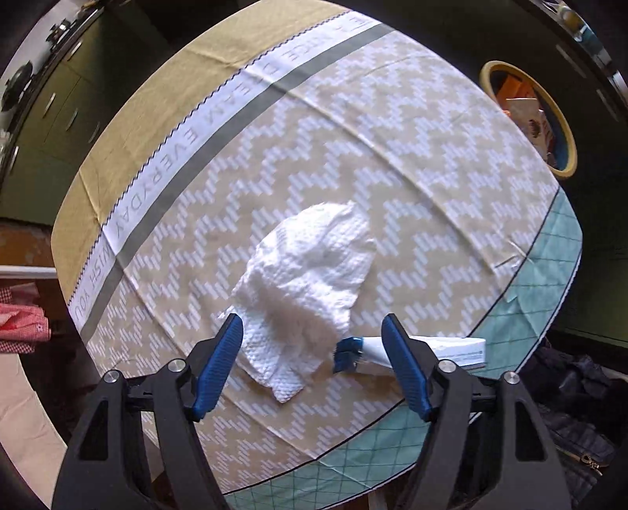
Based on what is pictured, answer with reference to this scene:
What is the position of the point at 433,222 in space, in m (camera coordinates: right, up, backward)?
(0.097, 0.028, -0.173)

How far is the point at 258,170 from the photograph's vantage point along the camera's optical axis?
189 mm

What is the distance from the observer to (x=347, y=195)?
18.1 cm

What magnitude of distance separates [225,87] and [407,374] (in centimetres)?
28.5

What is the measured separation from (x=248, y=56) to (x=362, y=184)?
20.7 centimetres

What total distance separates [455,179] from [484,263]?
0.249ft

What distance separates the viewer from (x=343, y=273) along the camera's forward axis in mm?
158

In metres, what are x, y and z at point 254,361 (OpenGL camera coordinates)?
(-0.043, -0.078, -0.165)

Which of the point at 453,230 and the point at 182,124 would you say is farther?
the point at 182,124

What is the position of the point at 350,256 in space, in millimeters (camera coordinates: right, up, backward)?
(26, 1, -159)

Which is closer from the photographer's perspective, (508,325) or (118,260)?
(508,325)

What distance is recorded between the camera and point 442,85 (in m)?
0.176

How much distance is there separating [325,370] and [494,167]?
0.782 feet

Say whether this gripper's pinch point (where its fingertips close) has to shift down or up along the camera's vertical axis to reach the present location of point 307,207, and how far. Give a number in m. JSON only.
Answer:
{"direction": "up", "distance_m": 0.073}

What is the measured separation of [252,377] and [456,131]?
0.287 m

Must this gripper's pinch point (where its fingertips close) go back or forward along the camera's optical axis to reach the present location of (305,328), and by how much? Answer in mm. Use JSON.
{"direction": "forward", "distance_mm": 37}

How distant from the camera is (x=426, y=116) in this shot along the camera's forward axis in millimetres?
177

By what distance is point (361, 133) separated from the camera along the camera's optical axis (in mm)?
182

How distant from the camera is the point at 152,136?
20.5 cm

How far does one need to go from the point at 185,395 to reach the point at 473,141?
0.896 feet

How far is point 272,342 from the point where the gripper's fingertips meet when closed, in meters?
0.059

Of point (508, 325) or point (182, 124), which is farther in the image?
point (182, 124)

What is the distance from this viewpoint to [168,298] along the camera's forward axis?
0.631ft

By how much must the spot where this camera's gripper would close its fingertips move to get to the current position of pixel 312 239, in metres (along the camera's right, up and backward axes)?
(0.001, 0.046, -0.022)

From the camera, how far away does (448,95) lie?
0.175m
